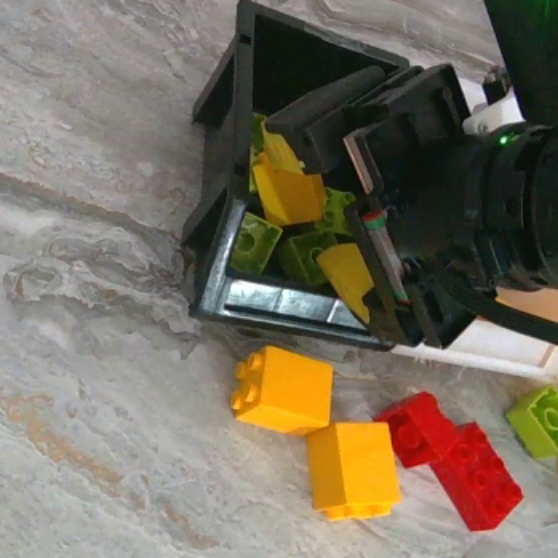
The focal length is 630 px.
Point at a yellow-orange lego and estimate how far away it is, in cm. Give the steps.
Position in the image: (283, 394)
Endpoints: (237, 378), (330, 403)
Apparent span = √((330 − 237)² + (403 − 378)²) = 96 px
Actual span ≈ 4.9 cm
Depth = focal length × actual span / apparent span = 630 × 4.9 / 96 = 32.2 cm
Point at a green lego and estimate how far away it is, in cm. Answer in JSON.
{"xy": [539, 414], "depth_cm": 38.1}
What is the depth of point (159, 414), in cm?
31.0
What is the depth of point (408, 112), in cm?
24.8
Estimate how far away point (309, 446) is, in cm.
32.7
